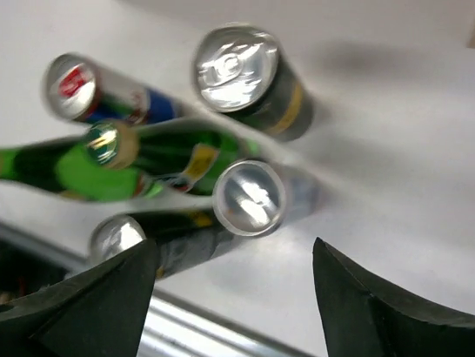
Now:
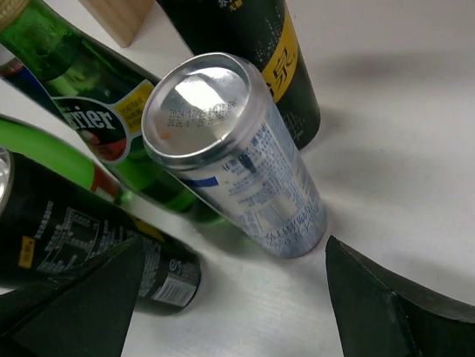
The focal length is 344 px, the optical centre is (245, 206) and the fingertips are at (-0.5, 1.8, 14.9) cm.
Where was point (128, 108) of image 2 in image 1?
[192, 169]
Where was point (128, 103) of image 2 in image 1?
[191, 167]
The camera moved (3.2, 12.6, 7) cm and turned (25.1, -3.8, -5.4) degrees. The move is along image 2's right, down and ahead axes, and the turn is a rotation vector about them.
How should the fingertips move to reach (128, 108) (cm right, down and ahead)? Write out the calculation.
Match in image 1: (192, 169)
Lens distortion: small
With the camera's turn undone = (192, 169) rotated by (-25.1, 3.8, 5.4) degrees = (210, 320)
Shift in y = 320 - 108 = 212 px
Pixels from centre = 320 - 206 = 114 px
Depth = (focal length × move down - pixels from centre × move ahead) / shift = (344 × 12.6 - 114 × 7) / 212 = (4334.4 - 798) / 212 = 3536.4 / 212 = 16.7 cm
Right of the camera = (x - centre x) × depth / focal length = (128 - 245) × 16.7 / 344 = -5.7 cm
Down from the camera = (y - centre y) × depth / focal length = (108 - 206) × 16.7 / 344 = -4.8 cm
From the fingertips = (right, down, depth) - fingertips = (-5.7, -4.8, 16.7) - (-0.5, 1.8, 14.9) = (-5.2, -6.6, 1.8) cm
If I closed now, would that point be between the fingertips? no
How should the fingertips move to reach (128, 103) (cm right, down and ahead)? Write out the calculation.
Match in image 1: (191, 167)
Lens distortion: small
With the camera's turn undone = (191, 167) rotated by (-25.1, 3.8, 5.4) degrees = (209, 317)
Shift in y = 317 - 103 = 214 px
Pixels from centre = 317 - 206 = 111 px
Depth = (focal length × move down - pixels from centre × move ahead) / shift = (344 × 12.6 - 111 × 7) / 214 = (4334.4 - 777) / 214 = 3557.4 / 214 = 16.6 cm
Right of the camera = (x - centre x) × depth / focal length = (128 - 245) × 16.6 / 344 = -5.6 cm
Down from the camera = (y - centre y) × depth / focal length = (103 - 206) × 16.6 / 344 = -5.0 cm
From the fingertips = (right, down, depth) - fingertips = (-5.6, -5.0, 16.6) - (-0.5, 1.8, 14.9) = (-5.1, -6.8, 1.7) cm
If I closed now, would that point be between the fingertips? no
